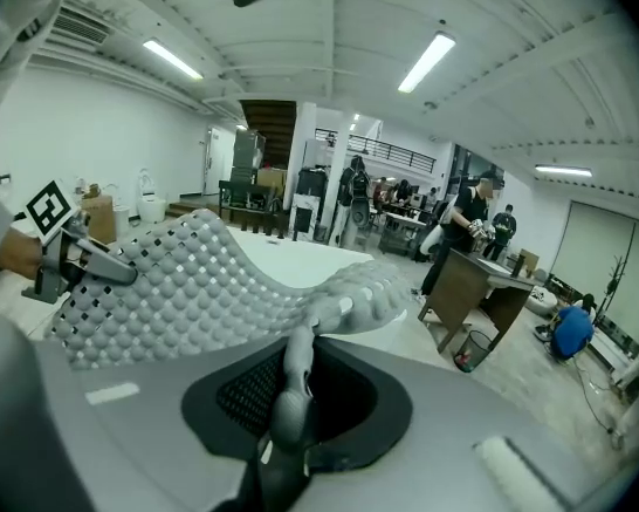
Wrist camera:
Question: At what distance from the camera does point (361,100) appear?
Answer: 261.0cm

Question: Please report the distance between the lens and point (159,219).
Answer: 266.3cm

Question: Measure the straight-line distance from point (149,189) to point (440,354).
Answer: 495.6cm

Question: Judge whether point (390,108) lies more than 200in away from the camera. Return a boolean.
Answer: false

